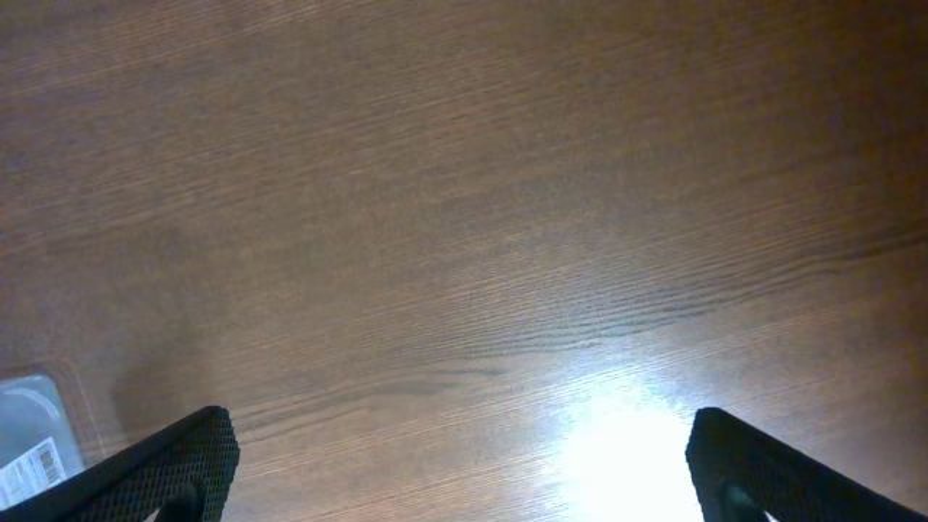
Query: Is the barcode label at pixel (32, 471) beyond where the jaws end up after a 80 mm advance along their pointing direction? (yes/no)
Result: Yes
Query: how much left or right till im lined up with the barcode label at pixel (32, 471)
[millimeters] A rough figure will do.
Result: left by 272
Query: Which vertical adjustment, up or down in the camera picture, aims the jaws straight at the barcode label at pixel (32, 471)?
Result: down
